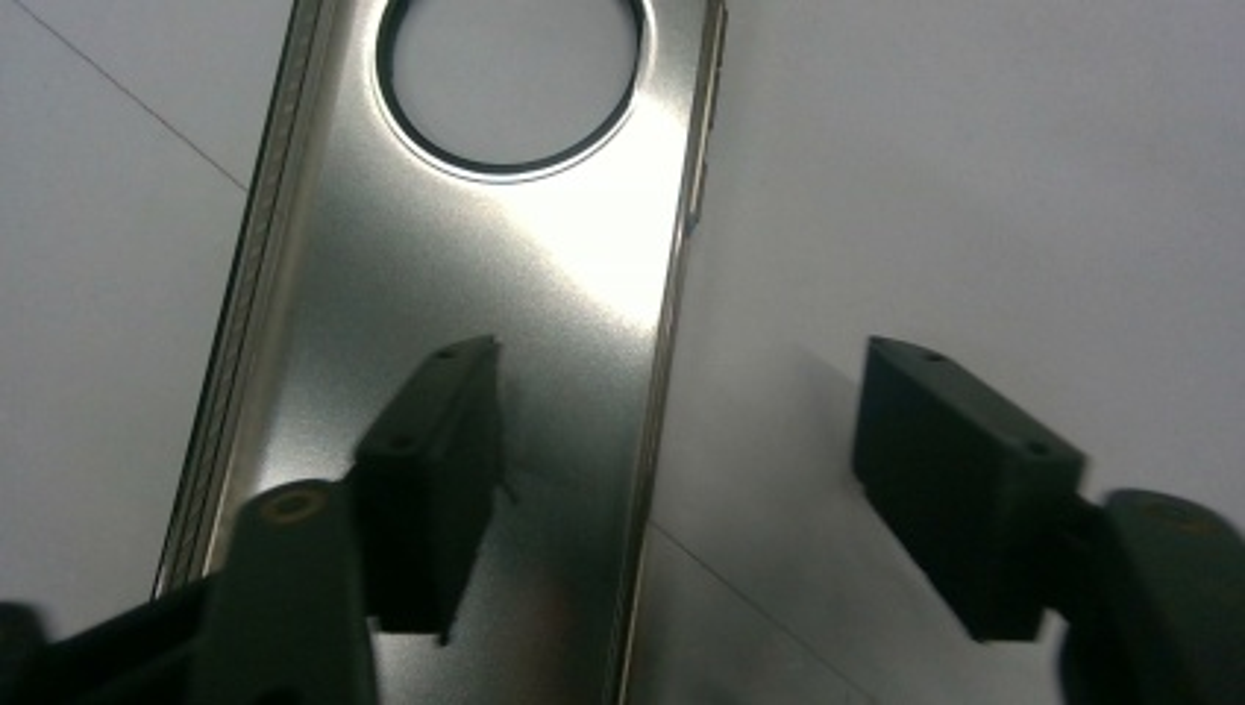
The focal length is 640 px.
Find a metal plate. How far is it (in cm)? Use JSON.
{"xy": [412, 251], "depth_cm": 12.1}
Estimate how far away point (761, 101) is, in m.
0.12
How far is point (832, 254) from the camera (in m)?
0.12
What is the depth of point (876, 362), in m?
0.09
